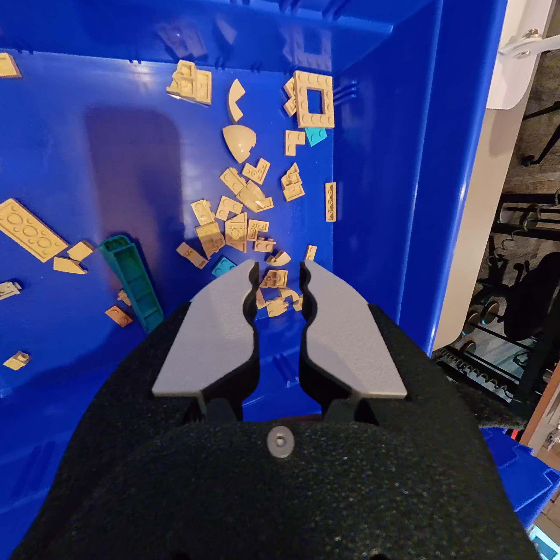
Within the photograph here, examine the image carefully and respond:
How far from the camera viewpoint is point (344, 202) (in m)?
0.197

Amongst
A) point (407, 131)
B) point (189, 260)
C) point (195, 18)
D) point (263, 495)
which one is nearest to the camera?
point (263, 495)

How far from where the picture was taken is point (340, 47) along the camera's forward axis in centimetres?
13.9

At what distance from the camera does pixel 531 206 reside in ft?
5.829

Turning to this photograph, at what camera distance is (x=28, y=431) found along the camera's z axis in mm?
134

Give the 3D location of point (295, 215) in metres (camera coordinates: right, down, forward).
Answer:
(0.013, -0.055, 0.198)

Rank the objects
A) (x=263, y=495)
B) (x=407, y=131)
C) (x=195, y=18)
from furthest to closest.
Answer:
(x=407, y=131) → (x=195, y=18) → (x=263, y=495)

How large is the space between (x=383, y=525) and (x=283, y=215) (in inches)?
7.14

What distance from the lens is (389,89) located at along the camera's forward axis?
5.55 inches

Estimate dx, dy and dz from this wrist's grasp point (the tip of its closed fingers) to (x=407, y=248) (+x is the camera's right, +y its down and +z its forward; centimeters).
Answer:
(8.6, -1.1, 1.3)

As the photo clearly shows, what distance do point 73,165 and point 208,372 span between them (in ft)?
0.481

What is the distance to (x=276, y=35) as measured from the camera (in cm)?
12.3

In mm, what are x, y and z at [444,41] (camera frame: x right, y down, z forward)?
(79, -114, 113)

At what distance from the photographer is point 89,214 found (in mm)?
142

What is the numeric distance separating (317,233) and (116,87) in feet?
0.532

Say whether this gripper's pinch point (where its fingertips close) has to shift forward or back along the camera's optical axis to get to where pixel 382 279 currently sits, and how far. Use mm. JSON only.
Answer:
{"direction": "forward", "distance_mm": 37}

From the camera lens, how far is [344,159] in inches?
7.28

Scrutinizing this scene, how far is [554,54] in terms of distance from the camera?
1.444 metres

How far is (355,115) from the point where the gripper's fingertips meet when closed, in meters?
0.122

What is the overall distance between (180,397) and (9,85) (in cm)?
17.1

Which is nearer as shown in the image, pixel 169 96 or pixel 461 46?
pixel 461 46

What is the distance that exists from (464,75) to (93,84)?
18.6 cm

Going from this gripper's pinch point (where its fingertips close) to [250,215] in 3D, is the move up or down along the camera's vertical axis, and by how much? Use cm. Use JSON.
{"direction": "up", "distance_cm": 4.1}

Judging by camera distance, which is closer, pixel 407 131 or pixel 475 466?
pixel 475 466

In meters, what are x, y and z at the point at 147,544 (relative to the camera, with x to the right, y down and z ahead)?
(-0.021, 0.042, 0.037)

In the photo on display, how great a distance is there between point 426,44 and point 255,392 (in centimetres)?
21.4
